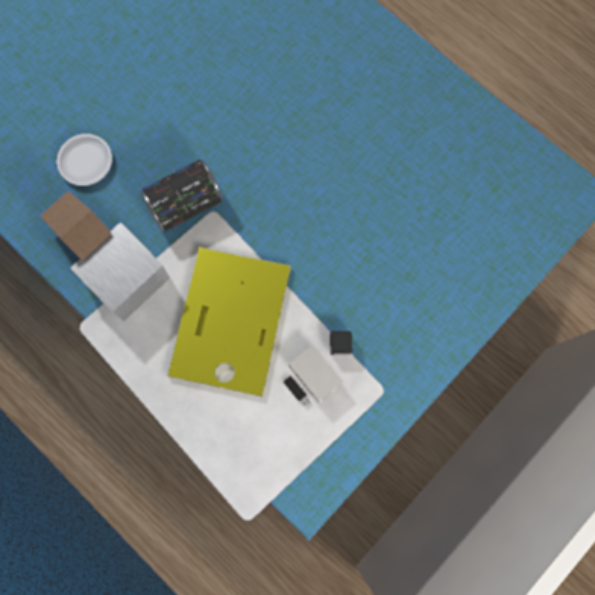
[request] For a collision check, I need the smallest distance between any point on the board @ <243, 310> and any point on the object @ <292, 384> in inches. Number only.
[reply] 1
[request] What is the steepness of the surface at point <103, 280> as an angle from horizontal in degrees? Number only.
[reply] 0
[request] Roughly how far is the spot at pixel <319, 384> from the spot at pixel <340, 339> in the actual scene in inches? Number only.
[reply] 3
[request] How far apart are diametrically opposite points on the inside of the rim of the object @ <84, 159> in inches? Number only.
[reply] 3
